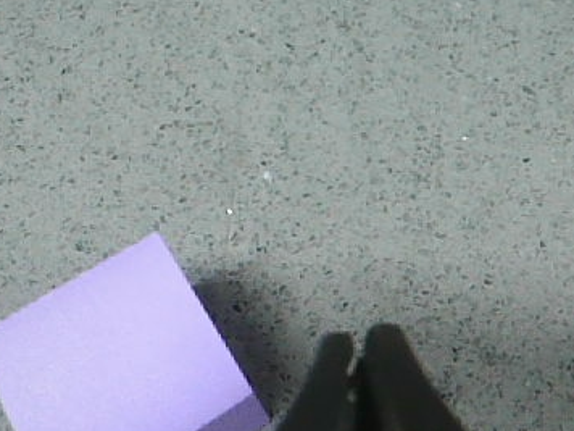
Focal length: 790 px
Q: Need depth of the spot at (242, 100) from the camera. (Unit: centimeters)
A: Roughly 33.7 centimeters
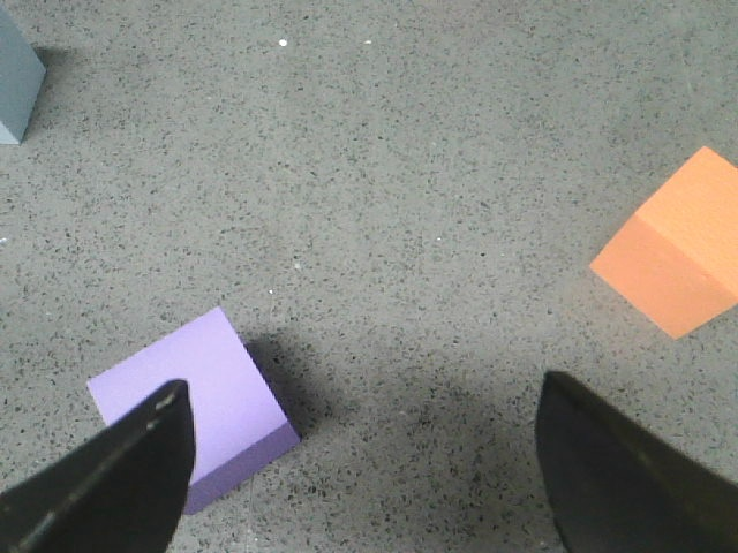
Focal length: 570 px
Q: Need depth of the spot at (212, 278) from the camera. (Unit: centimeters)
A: Roughly 31.8 centimeters
